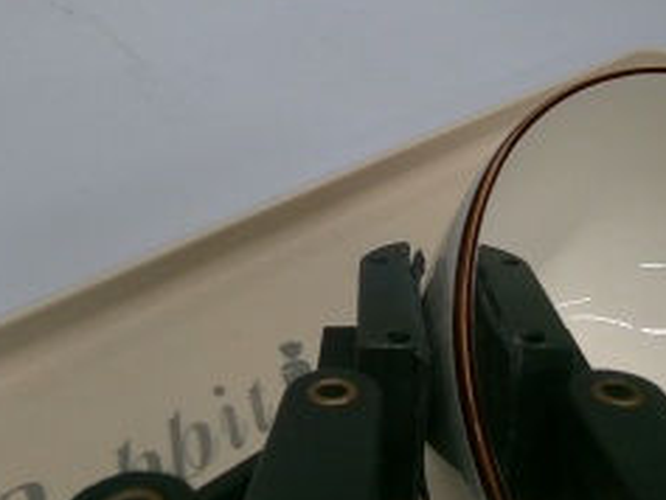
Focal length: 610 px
- pixel (271, 192) to the tray located at (105, 389) dist: 3.3 inches
- pixel (271, 192) vs pixel (358, 484) depth delta: 6.2 inches
- pixel (347, 94) distance from viewpoint: 9.8 inches
- lens-to-tray located at (105, 389) distance: 6.3 inches
- depth order pixel (251, 372) vs pixel (555, 394) - farther: pixel (251, 372)
- pixel (102, 293) to pixel (358, 484) straight line: 5.2 inches
